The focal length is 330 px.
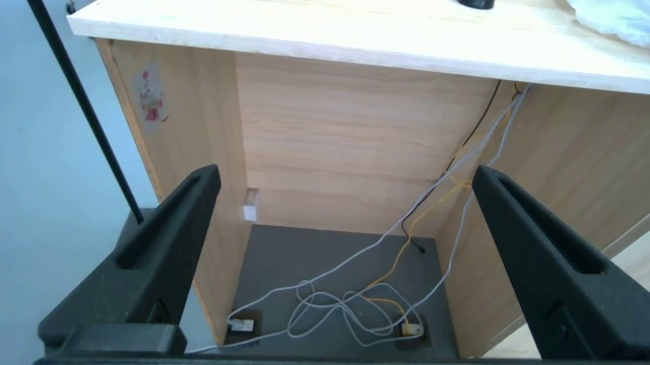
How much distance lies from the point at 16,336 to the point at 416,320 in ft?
4.20

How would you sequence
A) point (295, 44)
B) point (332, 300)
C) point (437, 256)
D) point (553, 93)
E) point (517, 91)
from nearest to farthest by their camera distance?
point (295, 44), point (553, 93), point (517, 91), point (332, 300), point (437, 256)

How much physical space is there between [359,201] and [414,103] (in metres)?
0.42

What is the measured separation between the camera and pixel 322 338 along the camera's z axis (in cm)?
110.3

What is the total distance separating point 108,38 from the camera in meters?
0.34

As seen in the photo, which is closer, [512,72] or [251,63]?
[512,72]

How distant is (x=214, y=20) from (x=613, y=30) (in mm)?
485

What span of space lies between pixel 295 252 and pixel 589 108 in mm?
969

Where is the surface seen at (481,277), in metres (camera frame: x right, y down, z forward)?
(0.467, 0.257, 1.008)

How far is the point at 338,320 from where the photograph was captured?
113.9 centimetres

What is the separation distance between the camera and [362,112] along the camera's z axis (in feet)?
3.18

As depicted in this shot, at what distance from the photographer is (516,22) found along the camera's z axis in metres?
0.43

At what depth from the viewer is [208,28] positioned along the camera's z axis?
0.33m

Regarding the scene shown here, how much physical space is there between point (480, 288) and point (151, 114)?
965 mm

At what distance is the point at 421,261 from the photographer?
129.7 centimetres

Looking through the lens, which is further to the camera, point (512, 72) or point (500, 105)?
point (500, 105)

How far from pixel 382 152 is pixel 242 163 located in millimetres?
442

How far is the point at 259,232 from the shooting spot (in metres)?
1.33

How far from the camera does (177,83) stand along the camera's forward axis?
0.54 m

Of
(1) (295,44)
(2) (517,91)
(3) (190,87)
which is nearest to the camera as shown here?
(1) (295,44)

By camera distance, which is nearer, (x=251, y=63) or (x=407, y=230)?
(x=251, y=63)

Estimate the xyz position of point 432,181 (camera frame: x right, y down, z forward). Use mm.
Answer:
(366, -28, 1155)

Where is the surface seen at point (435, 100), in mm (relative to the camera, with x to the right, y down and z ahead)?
(305, -246, 934)
